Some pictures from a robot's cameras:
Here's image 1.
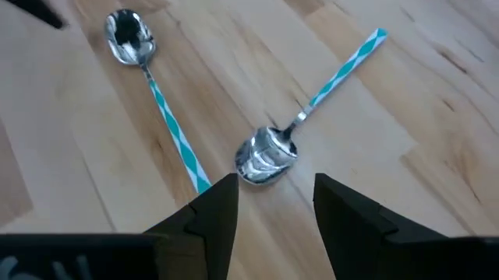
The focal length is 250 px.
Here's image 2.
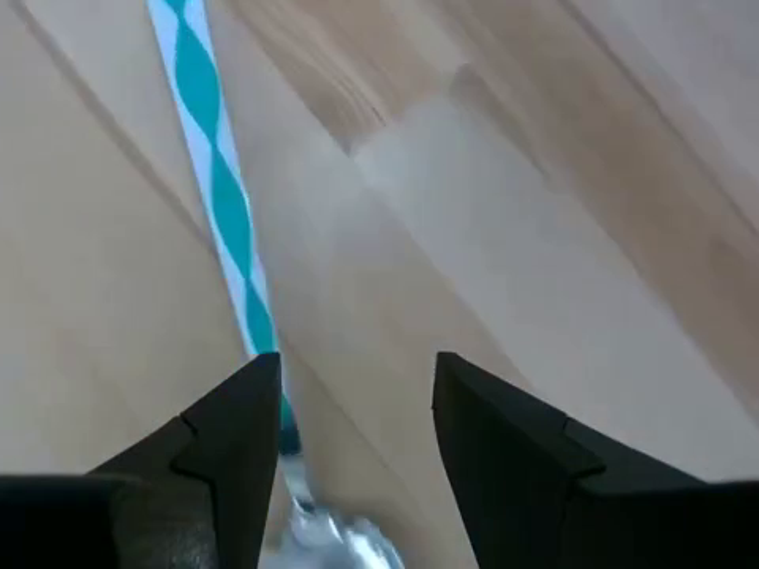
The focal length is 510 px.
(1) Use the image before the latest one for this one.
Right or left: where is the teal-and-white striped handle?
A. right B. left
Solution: A
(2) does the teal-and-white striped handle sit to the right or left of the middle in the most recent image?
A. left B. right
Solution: A
